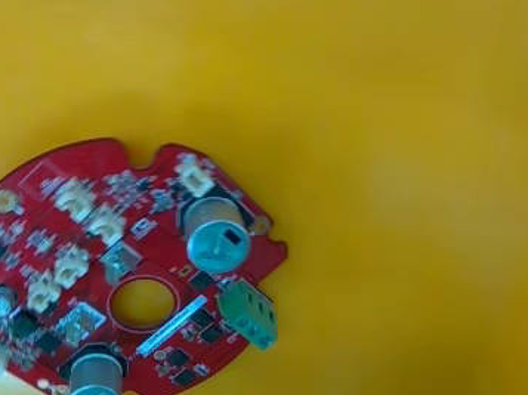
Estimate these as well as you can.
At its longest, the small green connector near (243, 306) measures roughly 2.0cm.
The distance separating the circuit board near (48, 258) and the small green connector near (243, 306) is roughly 5.6cm.
